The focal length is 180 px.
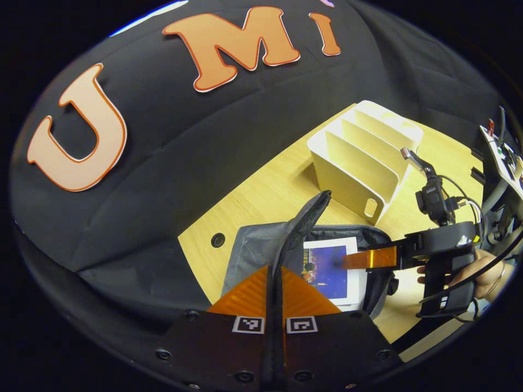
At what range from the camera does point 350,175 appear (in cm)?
35.3

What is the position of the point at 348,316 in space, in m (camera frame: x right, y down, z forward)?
(0.043, 0.069, 0.058)

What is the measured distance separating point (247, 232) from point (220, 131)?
0.35 metres

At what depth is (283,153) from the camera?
0.71 metres

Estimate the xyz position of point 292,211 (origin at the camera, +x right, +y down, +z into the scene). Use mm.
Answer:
(97, 57, 539)

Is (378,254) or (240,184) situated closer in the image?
(378,254)

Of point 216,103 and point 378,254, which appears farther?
point 216,103

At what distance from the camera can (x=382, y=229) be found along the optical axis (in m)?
0.40

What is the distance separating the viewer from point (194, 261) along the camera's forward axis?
0.55 meters

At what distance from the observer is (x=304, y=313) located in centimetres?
7.3

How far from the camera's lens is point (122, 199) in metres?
0.39

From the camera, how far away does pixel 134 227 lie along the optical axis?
46.5 centimetres

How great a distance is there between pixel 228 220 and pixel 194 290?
36.1 centimetres

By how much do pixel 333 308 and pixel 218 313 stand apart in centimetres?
6.5

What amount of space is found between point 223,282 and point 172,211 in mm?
315

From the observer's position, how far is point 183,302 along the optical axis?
0.55 meters

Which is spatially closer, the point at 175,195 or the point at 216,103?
the point at 216,103
